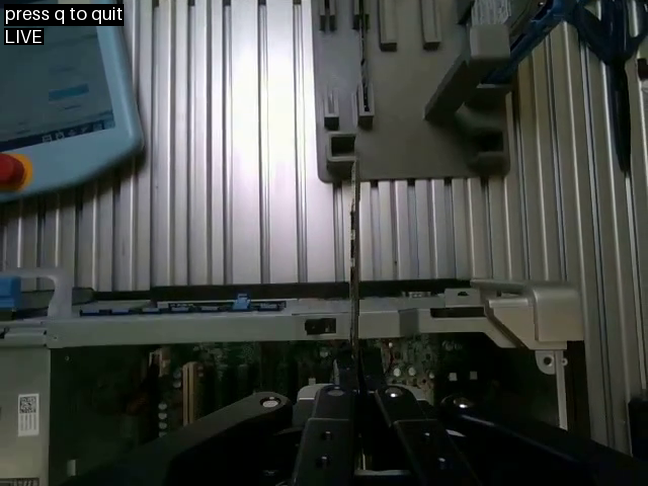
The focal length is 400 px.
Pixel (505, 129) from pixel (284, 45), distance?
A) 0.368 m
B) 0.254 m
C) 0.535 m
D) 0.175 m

B

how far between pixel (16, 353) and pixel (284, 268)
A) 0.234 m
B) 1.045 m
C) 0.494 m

A

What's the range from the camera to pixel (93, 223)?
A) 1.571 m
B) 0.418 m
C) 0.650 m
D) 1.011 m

B

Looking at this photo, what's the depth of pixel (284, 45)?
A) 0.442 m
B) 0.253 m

A

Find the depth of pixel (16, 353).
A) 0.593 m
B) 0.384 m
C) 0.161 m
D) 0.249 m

D

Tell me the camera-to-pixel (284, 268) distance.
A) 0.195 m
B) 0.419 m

B

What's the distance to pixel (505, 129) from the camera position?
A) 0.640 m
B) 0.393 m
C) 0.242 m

B

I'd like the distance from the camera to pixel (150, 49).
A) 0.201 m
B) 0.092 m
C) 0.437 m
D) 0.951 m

C

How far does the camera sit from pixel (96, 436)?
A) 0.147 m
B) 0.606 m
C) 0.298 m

C

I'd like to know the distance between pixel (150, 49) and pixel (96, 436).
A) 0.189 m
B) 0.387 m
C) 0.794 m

B

